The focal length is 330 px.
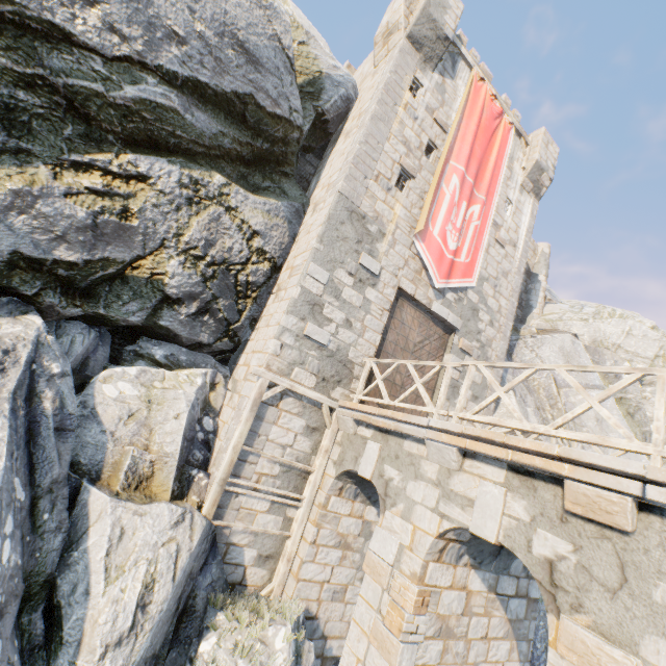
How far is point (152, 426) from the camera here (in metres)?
6.99

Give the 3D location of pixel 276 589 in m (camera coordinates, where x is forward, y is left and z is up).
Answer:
(7.50, 1.28, -5.77)

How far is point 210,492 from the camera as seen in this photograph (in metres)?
6.95

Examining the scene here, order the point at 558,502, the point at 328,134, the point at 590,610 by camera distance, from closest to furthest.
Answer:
1. the point at 590,610
2. the point at 558,502
3. the point at 328,134

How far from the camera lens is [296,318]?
8.34 meters

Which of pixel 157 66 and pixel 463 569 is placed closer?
pixel 463 569

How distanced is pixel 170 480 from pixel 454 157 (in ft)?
42.4

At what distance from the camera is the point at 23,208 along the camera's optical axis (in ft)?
18.3

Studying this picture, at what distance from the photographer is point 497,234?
1320 centimetres

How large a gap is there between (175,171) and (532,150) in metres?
15.0

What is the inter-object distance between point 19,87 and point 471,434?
952cm

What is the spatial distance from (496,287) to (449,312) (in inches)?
129

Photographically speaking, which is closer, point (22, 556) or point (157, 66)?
point (22, 556)

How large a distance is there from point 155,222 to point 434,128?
32.0ft

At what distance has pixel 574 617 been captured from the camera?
3729mm

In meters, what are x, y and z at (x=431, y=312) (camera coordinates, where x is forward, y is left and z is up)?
(11.14, -3.29, 0.68)

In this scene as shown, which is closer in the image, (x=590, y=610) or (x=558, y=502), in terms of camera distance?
(x=590, y=610)

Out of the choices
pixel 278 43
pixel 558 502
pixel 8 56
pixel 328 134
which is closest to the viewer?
pixel 558 502

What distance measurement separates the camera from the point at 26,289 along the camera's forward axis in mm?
5859

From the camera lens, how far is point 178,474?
22.4ft

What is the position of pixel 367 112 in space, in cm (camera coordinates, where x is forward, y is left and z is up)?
(1034, -108, 683)

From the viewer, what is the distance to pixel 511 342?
1670cm

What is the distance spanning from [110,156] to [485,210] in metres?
12.0
